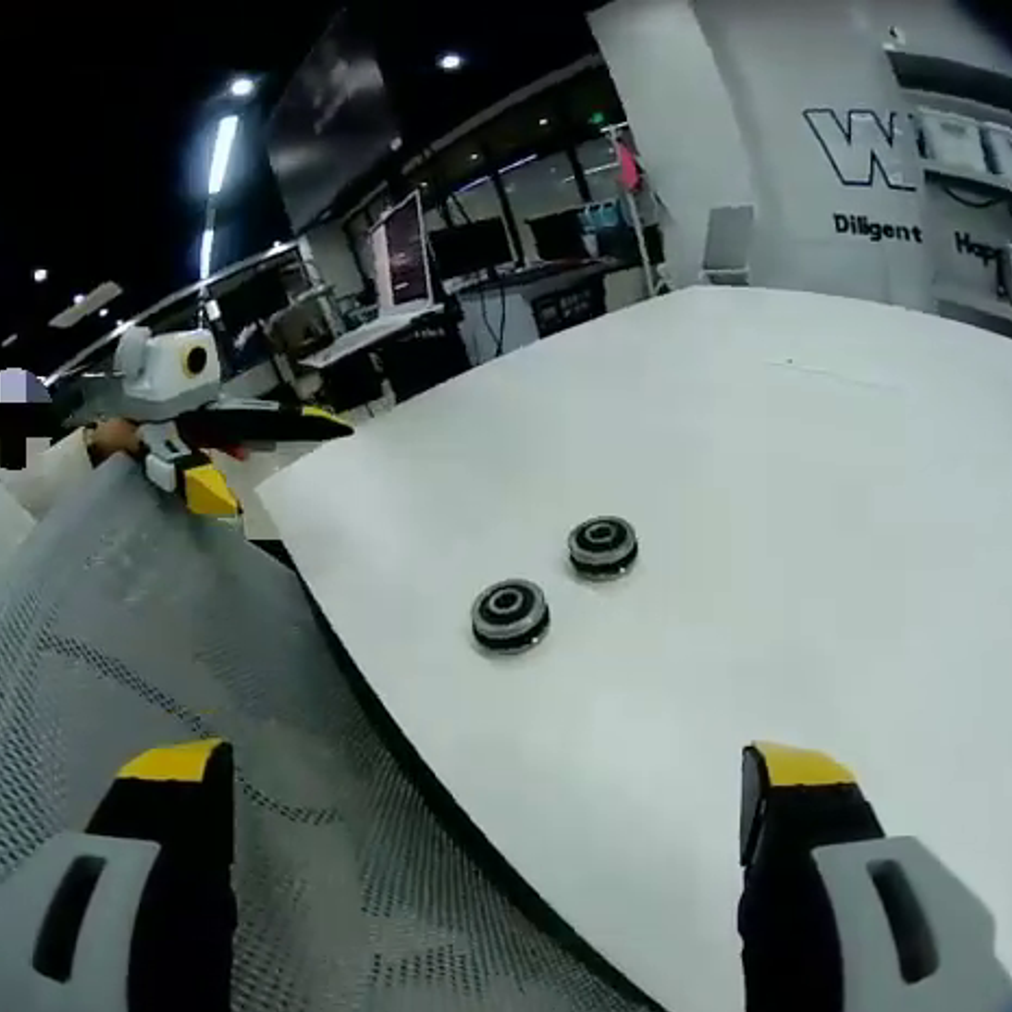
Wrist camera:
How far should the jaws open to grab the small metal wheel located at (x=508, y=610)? About 4.2cm across.
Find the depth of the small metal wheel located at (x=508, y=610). About 25.5cm.
